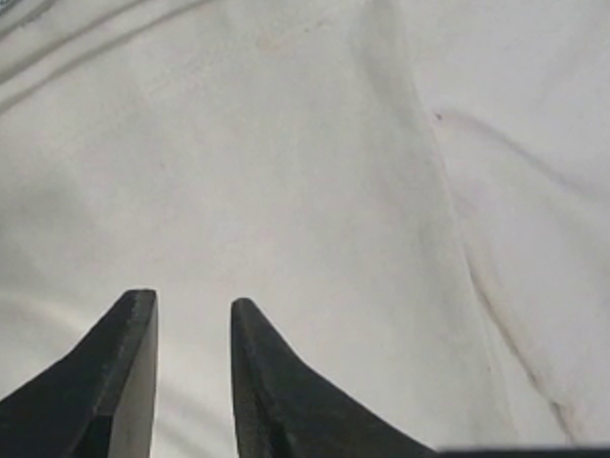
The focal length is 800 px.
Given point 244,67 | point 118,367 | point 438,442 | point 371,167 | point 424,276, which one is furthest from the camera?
point 438,442

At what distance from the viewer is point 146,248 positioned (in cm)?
19.7

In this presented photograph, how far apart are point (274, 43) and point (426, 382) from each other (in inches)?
4.86

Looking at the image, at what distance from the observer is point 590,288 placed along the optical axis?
11.79 inches

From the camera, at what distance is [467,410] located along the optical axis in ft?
0.914

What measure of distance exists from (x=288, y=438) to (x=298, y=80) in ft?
0.469

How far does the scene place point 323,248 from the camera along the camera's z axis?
9.00 inches

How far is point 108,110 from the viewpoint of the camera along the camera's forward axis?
182 millimetres

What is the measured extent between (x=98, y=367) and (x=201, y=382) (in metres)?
0.118

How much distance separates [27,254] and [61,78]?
42mm

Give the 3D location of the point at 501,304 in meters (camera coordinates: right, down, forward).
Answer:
(0.065, 0.025, 0.276)

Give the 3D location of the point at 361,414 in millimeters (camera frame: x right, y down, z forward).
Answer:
(6, 21, 92)

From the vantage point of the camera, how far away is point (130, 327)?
11.9 centimetres

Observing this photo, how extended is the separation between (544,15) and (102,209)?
0.498 ft

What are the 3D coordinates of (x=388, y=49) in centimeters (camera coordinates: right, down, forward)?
(2.2, -5.0, 22.4)

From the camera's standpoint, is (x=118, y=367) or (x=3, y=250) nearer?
(x=118, y=367)

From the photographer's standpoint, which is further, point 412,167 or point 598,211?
point 598,211

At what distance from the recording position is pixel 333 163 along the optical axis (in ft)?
0.733

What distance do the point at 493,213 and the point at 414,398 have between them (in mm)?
64

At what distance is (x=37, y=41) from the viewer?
171mm

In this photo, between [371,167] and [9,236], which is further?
[371,167]

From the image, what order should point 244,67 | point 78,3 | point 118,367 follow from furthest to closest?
point 244,67
point 78,3
point 118,367

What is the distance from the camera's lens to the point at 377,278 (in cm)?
24.3
